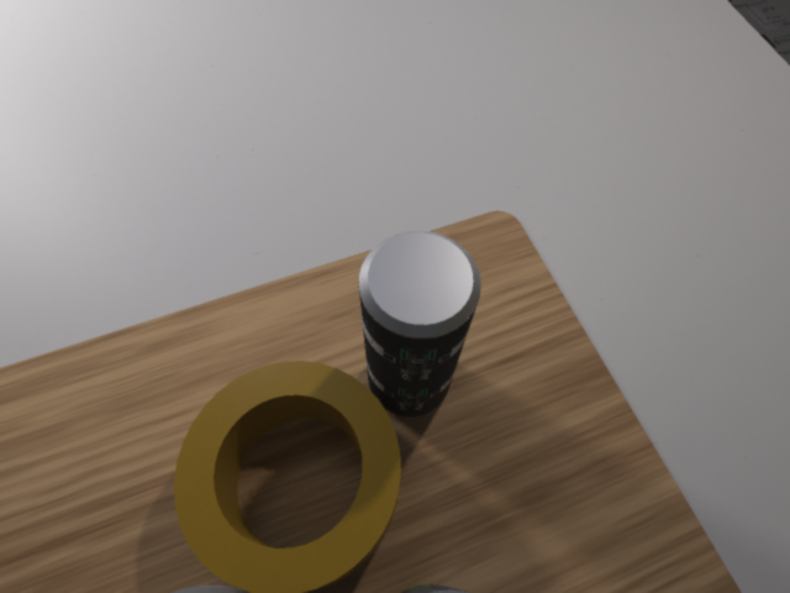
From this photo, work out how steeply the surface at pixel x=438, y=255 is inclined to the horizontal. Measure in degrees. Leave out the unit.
0
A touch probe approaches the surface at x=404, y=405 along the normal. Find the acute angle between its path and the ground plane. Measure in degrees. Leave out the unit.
0
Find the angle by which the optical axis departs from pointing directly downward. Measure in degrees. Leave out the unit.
28
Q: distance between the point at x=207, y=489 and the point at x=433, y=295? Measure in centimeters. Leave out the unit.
15.4
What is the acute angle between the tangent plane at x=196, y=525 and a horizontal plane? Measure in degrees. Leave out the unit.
0
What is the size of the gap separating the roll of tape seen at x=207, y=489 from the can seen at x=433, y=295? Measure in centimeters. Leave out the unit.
0.6
